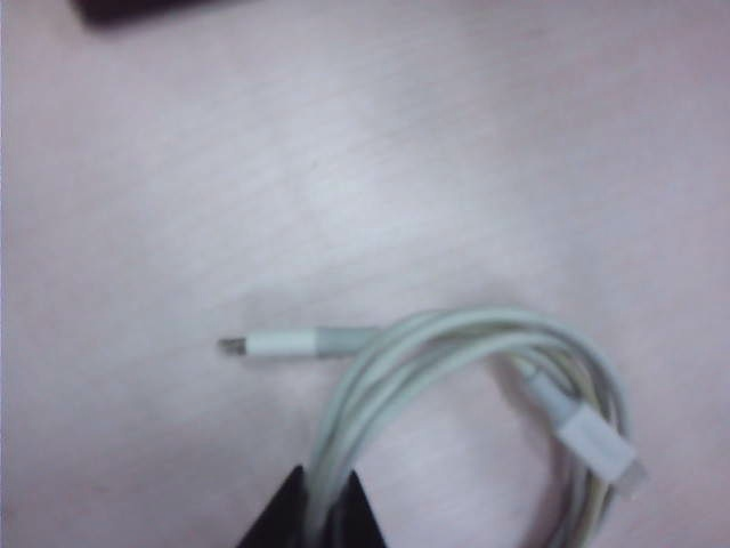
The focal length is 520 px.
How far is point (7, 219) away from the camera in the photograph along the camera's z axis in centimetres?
10.4

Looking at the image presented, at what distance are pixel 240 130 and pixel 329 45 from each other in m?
0.029

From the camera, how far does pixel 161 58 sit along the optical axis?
0.111 metres

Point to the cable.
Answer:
(456,344)

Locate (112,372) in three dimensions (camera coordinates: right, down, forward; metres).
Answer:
(-0.054, 0.020, 0.107)

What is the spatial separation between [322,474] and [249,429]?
1.02 inches

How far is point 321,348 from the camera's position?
0.115 m

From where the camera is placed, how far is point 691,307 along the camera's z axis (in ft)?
0.452

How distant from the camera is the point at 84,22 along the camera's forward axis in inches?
4.21

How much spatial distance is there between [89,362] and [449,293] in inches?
3.12

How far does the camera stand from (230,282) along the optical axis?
11.3 cm

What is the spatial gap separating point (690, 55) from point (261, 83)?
11.5 cm

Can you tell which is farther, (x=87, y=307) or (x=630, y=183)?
(x=630, y=183)

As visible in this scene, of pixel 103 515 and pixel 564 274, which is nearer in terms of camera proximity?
pixel 103 515

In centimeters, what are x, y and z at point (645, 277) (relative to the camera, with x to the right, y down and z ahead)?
(7.0, 0.1, 13.5)

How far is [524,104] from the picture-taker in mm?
129

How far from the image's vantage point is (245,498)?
0.368ft
